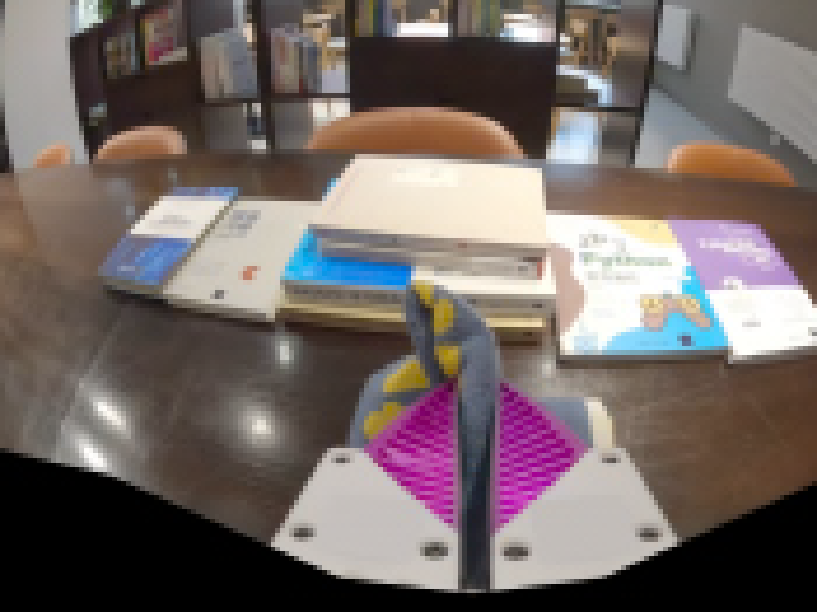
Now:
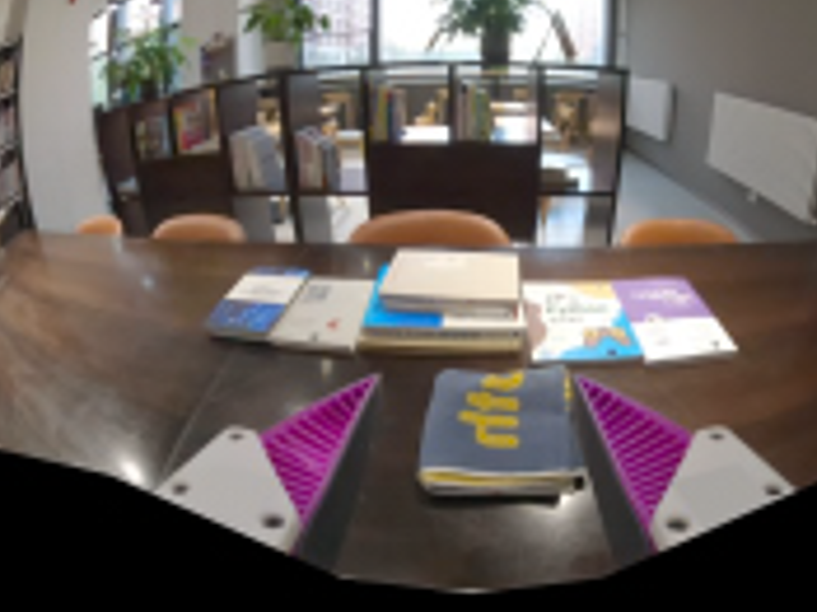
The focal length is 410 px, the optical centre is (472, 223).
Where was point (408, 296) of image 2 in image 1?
[358, 233]
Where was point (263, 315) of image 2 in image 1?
[161, 258]
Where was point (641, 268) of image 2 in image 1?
[700, 206]
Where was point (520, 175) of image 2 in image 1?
[533, 78]
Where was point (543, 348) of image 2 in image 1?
[580, 329]
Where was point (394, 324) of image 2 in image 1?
[332, 280]
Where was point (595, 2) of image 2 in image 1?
out of view
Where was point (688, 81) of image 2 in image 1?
[712, 12]
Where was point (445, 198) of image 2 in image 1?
[442, 104]
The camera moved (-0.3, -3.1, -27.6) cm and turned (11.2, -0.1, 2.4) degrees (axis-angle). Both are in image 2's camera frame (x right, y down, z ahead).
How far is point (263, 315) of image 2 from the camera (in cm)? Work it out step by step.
Same point in image 1: (161, 258)
Lens distortion: too large to triangulate
Depth: about 65.3 cm
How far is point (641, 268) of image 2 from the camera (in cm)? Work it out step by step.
Same point in image 1: (700, 206)
Lens distortion: too large to triangulate
Depth: about 88.6 cm
